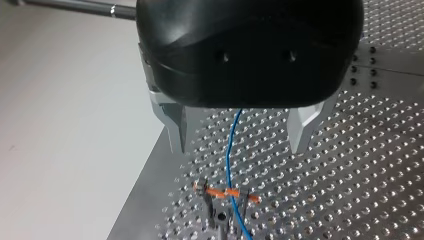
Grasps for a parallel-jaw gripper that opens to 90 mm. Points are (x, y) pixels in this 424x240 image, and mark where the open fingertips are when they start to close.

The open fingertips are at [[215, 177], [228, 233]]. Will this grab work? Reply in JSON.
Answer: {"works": true}

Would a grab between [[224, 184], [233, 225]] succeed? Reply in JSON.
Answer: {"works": true}

